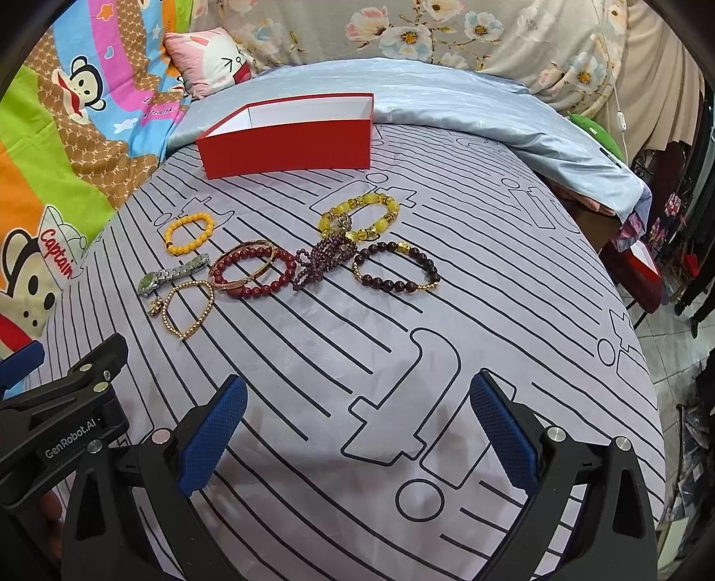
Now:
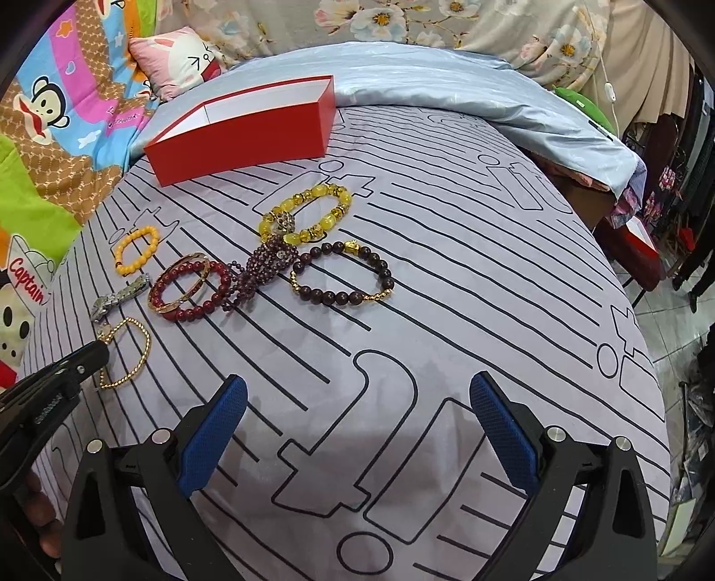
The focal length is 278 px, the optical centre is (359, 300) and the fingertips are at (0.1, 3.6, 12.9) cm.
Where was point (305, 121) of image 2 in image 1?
[353, 135]
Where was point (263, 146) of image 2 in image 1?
[313, 153]
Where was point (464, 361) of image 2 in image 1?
[495, 341]
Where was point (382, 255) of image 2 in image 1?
[428, 255]
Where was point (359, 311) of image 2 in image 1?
[413, 298]
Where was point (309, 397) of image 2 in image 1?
[374, 363]
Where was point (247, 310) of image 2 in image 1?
[314, 291]
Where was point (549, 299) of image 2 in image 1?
[560, 300]
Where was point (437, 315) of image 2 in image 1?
[473, 305]
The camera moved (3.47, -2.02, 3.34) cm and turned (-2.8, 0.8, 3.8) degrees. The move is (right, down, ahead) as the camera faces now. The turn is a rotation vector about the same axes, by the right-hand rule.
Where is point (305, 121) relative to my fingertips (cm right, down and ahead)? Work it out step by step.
Same point in image 1: (353, 135)
Lens distortion: too large to triangulate
Depth by eye ~ 23.4 cm
Right of the camera ~ -5.4 cm
Down from the camera ~ -18.1 cm
From the fingertips = (right, down, depth) - fingertips = (-5.4, -18.1, 23.4) - (0.1, 3.6, 12.9) = (-5.5, -21.7, 10.5) cm
Would the fingertips close on that exact spot? no
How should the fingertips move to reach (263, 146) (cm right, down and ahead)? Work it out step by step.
Same point in image 1: (313, 153)
Lens distortion: too large to triangulate
Depth by eye ~ 25.4 cm
Right of the camera ~ -10.3 cm
Down from the camera ~ -16.6 cm
From the fingertips = (right, down, depth) - fingertips = (-10.3, -16.6, 25.4) - (0.1, 3.6, 12.9) = (-10.4, -20.2, 12.5) cm
Would the fingertips close on that exact spot? no
